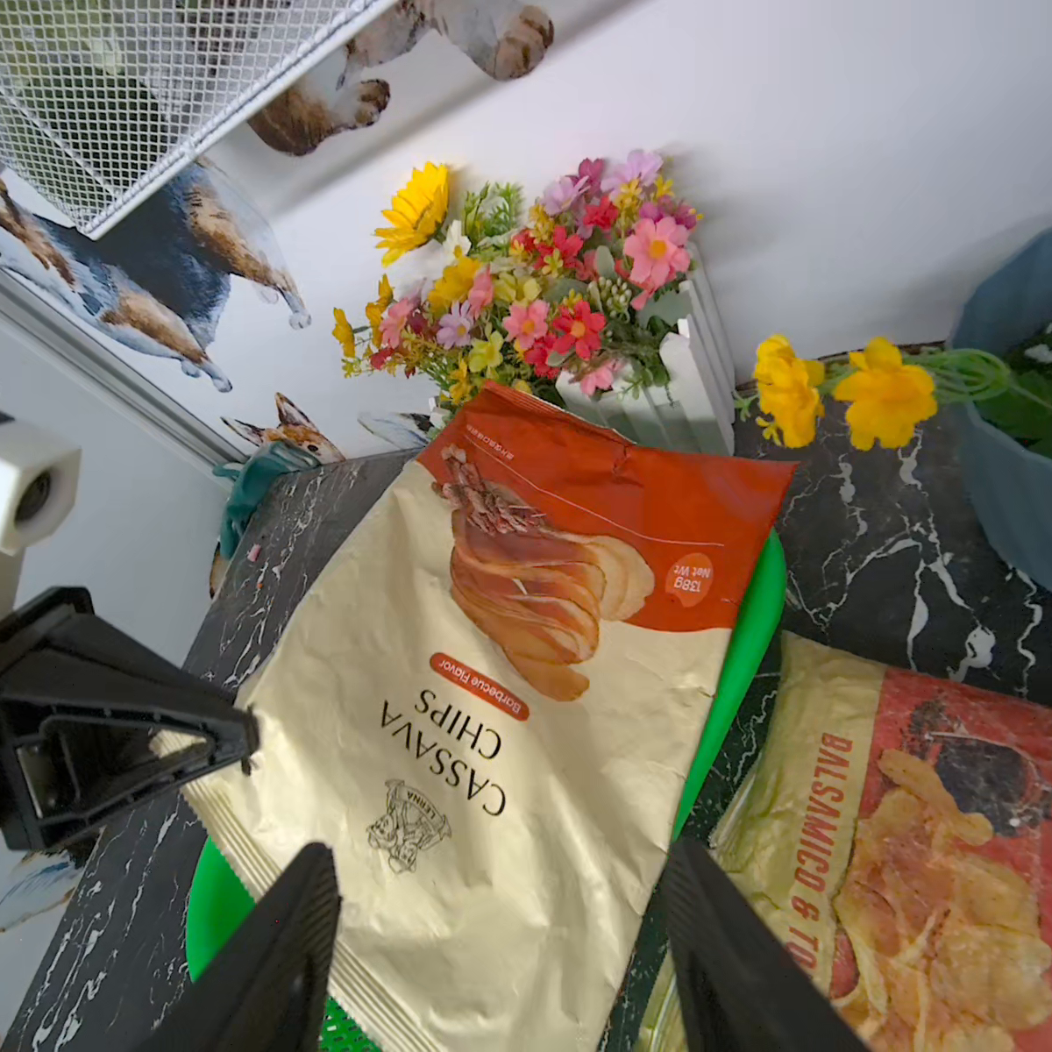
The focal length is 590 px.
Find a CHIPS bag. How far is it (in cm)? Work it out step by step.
Location: (477, 695)
Edges: (272, 654), (682, 787)
Size in the image = √((682 - 272)² + (787 - 654)²) = 431 px
True size ≈ 18.9 cm
Depth = focal length × true size / size in the image = 590 × 18.9 / 431 = 25.9 cm
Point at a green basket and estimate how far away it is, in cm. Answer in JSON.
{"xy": [220, 900], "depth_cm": 38.2}
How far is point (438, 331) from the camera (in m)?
0.414
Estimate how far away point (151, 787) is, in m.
0.230
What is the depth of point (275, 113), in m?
0.420
